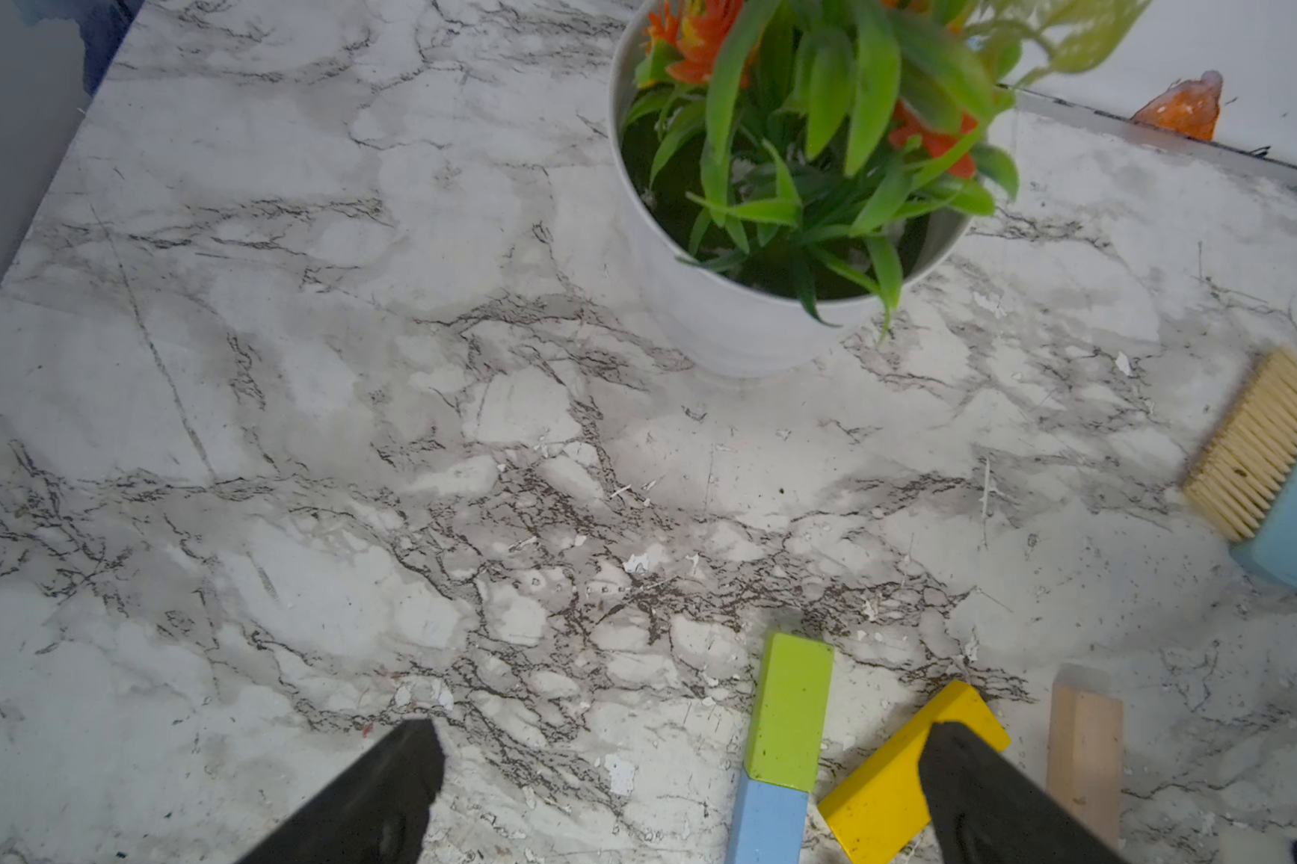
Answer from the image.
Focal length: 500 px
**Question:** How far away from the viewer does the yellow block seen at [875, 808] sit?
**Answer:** 22.5 centimeters.

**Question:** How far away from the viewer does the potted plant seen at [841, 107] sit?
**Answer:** 9.2 centimeters.

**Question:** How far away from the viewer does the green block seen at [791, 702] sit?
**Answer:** 23.1 centimeters.

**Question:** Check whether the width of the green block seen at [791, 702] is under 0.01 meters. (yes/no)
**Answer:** No.

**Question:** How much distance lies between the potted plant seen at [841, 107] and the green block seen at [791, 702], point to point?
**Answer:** 21.7 centimeters.

